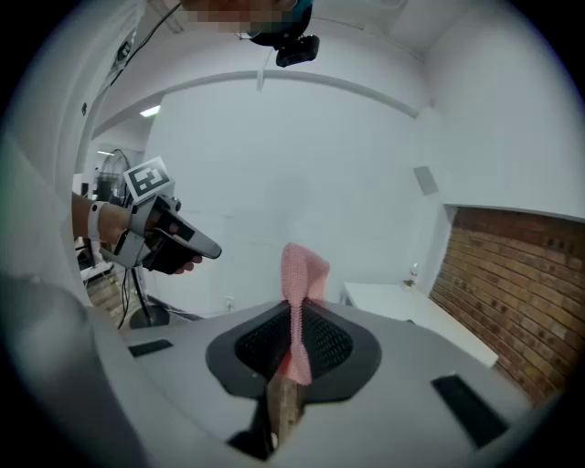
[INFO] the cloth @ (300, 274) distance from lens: 102 mm
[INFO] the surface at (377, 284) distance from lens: 930 mm
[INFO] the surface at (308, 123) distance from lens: 818 mm
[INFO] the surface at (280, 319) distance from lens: 85 mm
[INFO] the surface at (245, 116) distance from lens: 776 mm
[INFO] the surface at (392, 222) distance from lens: 937 mm
